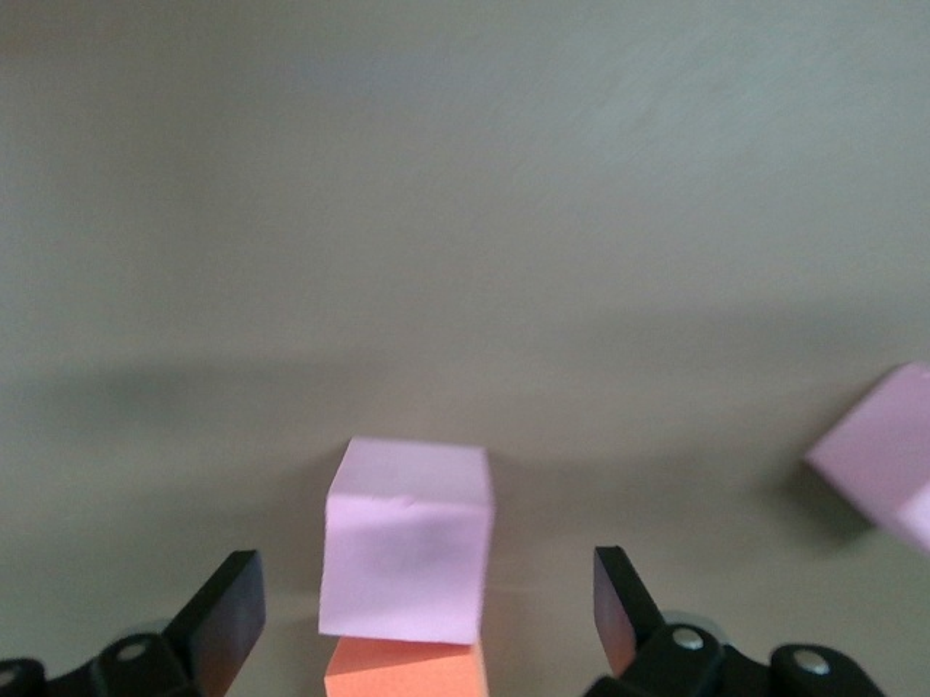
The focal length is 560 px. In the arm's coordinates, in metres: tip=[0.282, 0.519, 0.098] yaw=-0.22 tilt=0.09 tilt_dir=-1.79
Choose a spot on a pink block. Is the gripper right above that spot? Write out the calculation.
Pink block: at (409, 540)
Where the gripper would land: (437, 493)
Error right in the picture: about -0.010 m
Error up in the picture: about -0.015 m
Picture right, in the arm's axes = (cos(yaw), sin(yaw)) = (cos(-0.22), sin(-0.22)) = (0.976, -0.218)
Picture up, in the arm's axes = (-sin(yaw), cos(yaw)) = (0.218, 0.976)
Move = error right * picture right + error up * picture up = -0.010 * (0.976, -0.218) + (-0.015) * (0.218, 0.976) = (-0.013, -0.012) m
Goal = tip + move = (0.282, 0.519) + (-0.013, -0.012) = (0.269, 0.507) m
Distance to move = sqrt((-0.013)^2 + (-0.012)^2) = 0.018 m
Lined up (within 0.02 m)? 0.018 < 0.02, so yes
